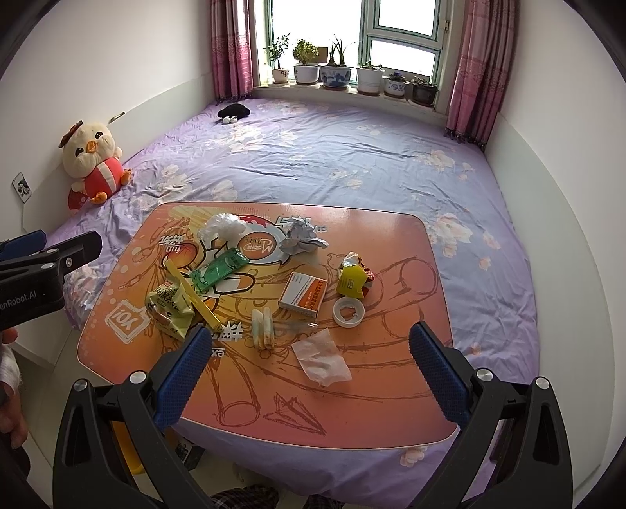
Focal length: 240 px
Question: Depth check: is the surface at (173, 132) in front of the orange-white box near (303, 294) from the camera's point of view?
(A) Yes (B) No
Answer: (B)

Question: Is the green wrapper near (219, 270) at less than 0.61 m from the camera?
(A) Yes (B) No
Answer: (A)

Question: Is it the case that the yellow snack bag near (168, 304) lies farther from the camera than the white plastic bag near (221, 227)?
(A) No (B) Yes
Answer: (A)

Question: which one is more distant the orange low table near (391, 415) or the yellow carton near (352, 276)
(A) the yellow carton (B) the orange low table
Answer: (A)

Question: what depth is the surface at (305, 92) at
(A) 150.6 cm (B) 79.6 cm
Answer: (A)

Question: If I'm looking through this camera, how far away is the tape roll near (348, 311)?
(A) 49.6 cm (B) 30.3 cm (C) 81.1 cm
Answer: (B)

